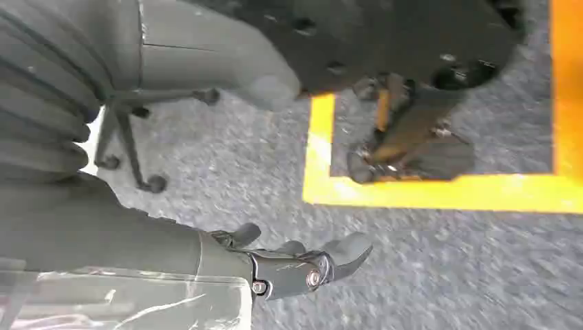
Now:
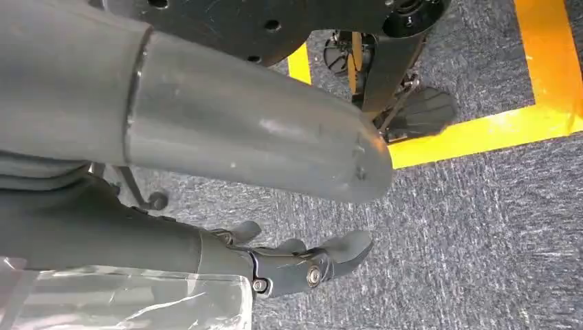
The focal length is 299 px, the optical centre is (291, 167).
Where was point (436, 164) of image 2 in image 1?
[443, 212]
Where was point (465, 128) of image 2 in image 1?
[479, 181]
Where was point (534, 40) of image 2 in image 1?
[565, 109]
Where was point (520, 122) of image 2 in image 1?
[536, 188]
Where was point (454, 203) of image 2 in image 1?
[453, 255]
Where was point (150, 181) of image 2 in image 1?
[153, 163]
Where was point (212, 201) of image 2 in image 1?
[210, 196]
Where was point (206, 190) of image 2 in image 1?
[207, 184]
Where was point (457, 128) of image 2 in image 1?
[471, 179]
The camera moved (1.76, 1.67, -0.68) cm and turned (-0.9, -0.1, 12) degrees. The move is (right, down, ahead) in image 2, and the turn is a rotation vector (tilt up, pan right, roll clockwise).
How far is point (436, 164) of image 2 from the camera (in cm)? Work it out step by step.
Match in image 1: (443, 212)
Lens distortion: small
With the camera's turn undone = (443, 212) rotated by (0.9, 0.1, -12) degrees = (449, 175)
Disparity in x = 449 - 436 = 13 px
Pixels from centre = 449 - 291 = 158 px
Depth = (focal length × move right - pixels from centre × move ahead) / disparity = (299 × 1.76 - 158 × (-0.68)) / 13 = (526.24 - (-107.44)) / 13 = 633.68 / 13 = 48.7 cm
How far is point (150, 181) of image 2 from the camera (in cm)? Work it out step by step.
Match in image 1: (153, 163)
Lens distortion: small
With the camera's turn undone = (153, 163) rotated by (0.9, 0.1, -12) degrees = (155, 187)
Disparity in y = 187 - 181 = 6 px, too small to triangulate
Depth by eye ≈ 88.1 cm
